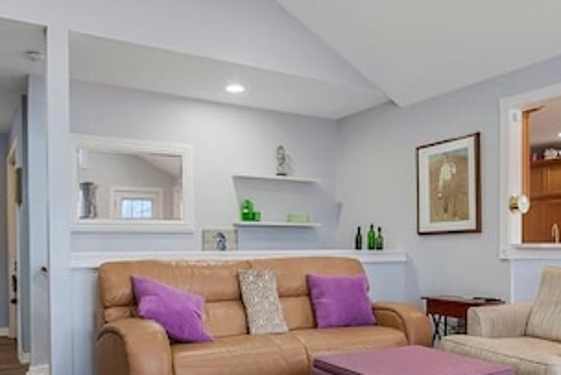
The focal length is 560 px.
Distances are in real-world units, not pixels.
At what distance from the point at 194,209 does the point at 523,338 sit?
129 inches

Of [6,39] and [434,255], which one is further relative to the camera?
[434,255]

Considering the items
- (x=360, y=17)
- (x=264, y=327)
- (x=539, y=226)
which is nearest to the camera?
(x=264, y=327)

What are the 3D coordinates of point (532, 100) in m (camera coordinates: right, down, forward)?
(1.89, -0.64, 4.16)

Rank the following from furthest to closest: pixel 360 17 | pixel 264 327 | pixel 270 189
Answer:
pixel 270 189, pixel 360 17, pixel 264 327

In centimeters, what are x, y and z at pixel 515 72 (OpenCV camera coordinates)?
(181, -86, 429)

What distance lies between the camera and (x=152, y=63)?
4560 millimetres

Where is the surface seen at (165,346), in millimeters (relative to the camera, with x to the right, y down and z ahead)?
(-612, 856, 2967)

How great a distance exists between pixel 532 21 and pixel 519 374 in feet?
7.87

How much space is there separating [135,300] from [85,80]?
2.35 meters

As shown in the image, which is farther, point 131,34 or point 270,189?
point 270,189

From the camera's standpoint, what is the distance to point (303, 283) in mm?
4157

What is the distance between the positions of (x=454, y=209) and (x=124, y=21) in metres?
2.97

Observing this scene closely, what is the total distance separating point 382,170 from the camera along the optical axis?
5.68 m

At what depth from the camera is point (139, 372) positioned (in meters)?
2.84

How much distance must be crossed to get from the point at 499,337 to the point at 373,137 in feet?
9.67

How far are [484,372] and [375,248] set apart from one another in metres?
3.19

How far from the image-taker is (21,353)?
16.8ft

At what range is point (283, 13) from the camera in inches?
192

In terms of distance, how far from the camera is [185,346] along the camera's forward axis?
3.20 meters

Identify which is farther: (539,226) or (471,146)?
(539,226)

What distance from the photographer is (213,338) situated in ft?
11.2

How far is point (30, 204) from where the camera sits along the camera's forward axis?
470cm
